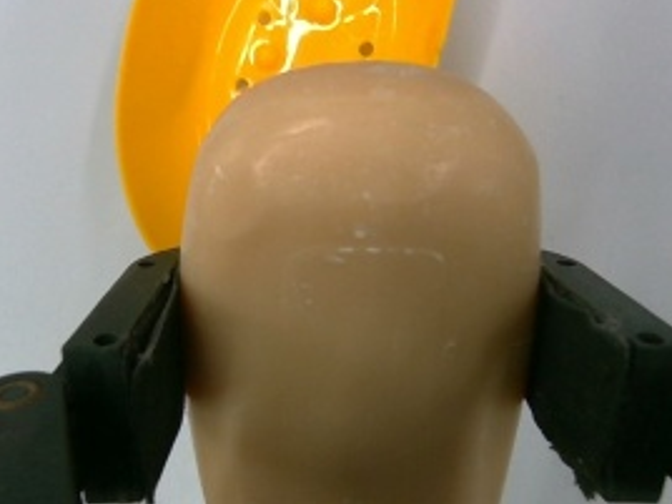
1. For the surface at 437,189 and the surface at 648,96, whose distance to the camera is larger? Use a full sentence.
Looking at the surface at 437,189 and the surface at 648,96, the one further back is the surface at 648,96.
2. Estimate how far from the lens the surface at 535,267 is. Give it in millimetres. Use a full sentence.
The surface at 535,267 lies at roughly 89 millimeters from the camera.
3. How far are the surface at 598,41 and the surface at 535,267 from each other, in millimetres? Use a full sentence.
Between the surface at 598,41 and the surface at 535,267, the distance is 126 millimeters.
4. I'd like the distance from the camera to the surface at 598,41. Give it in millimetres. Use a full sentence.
The camera sees the surface at 598,41 at a depth of 180 millimeters.
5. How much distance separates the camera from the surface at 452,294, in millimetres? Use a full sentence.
The distance between the lens and the surface at 452,294 is 79 millimeters.
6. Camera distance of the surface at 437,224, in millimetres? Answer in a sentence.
The camera's distance to the surface at 437,224 comes out to 76 millimeters.
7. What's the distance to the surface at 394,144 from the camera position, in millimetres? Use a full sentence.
Relative to the camera, the surface at 394,144 sits at a depth of 75 millimeters.
